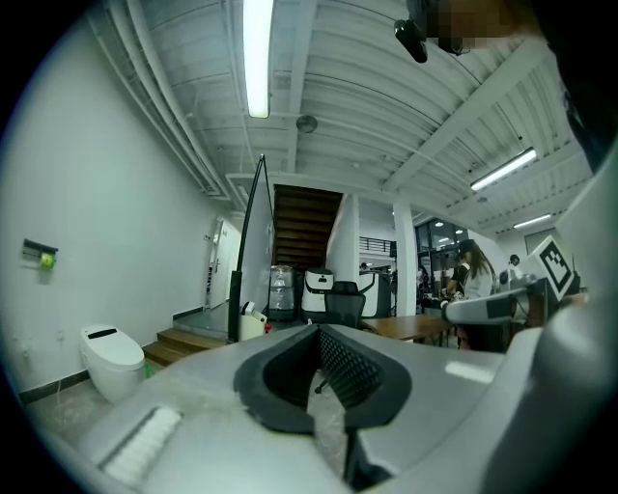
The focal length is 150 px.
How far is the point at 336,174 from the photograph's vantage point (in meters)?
2.188

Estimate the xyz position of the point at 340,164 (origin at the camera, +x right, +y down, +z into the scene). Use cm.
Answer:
(45.0, -131.6, 205.2)

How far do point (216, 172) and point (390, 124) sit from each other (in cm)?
245.2

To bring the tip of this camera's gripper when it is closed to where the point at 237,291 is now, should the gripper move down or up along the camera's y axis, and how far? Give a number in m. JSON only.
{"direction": "down", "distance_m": 0.097}

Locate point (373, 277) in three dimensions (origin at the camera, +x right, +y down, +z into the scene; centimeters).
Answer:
(109.9, 50.2, 245.5)

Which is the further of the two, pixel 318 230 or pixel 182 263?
pixel 318 230

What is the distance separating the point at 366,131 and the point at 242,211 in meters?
3.236

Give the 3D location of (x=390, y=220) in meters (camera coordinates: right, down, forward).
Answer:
(2.195, -0.799, 3.718)

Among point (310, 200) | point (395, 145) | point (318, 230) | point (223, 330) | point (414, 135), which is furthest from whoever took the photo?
point (318, 230)

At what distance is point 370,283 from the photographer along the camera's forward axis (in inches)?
96.59

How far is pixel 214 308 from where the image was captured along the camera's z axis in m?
2.881

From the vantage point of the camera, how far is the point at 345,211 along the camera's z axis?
2.705 meters

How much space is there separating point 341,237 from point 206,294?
10.155 ft

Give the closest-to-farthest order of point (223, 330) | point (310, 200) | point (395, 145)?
point (395, 145) → point (223, 330) → point (310, 200)

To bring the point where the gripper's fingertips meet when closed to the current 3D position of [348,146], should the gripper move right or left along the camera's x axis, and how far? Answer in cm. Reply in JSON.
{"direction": "right", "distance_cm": 48.9}

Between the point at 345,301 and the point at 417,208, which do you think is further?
the point at 417,208

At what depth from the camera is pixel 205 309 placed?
8.362ft

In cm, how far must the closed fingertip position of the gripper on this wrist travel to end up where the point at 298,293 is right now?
292.3

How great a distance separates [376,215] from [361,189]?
1.600 m

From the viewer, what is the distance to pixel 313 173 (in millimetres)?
2135

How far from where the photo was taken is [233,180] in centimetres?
214.0

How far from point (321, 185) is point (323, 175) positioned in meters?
0.174

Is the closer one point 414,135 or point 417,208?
point 414,135

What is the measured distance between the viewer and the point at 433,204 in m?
2.499

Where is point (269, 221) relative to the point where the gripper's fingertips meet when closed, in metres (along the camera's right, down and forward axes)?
(-0.360, -0.290, 1.092)

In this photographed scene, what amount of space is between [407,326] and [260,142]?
2.749m

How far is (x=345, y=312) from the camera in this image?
1.675 m
